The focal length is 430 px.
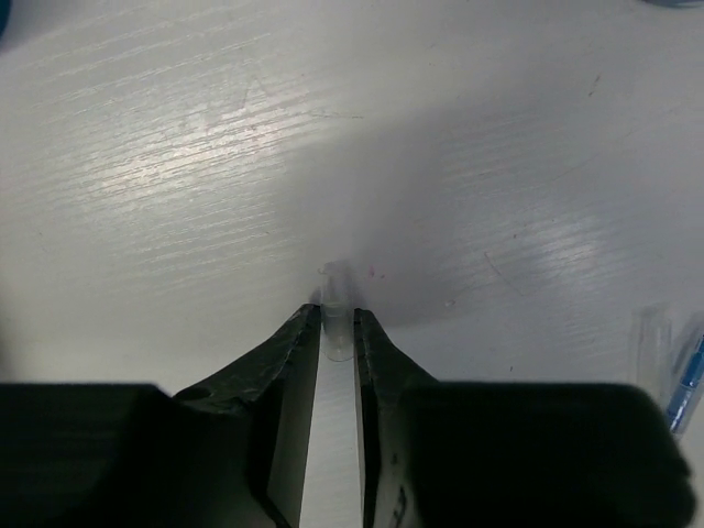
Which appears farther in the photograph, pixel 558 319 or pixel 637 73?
pixel 558 319

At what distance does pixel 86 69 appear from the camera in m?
0.123

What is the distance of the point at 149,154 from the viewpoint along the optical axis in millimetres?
132

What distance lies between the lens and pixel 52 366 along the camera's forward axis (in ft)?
0.528

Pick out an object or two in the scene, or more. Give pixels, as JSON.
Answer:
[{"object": "small clear pen cap", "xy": [336, 336]}]

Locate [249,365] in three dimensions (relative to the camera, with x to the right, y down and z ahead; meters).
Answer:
(-0.022, 0.021, 0.091)

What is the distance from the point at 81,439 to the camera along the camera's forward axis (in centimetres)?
3.1

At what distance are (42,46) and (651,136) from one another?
0.586 ft

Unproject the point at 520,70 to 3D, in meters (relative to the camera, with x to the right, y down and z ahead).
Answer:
(0.048, -0.056, 0.122)

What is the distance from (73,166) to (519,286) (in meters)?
0.149

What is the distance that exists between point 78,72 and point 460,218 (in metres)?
0.121

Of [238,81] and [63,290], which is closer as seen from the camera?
[238,81]

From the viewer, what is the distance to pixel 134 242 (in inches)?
5.59

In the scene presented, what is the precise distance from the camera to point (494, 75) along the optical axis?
0.122 metres

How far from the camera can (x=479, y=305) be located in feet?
0.490

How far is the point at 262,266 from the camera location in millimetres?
145

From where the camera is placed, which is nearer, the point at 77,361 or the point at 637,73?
the point at 637,73

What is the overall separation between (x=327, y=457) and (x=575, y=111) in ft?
0.502
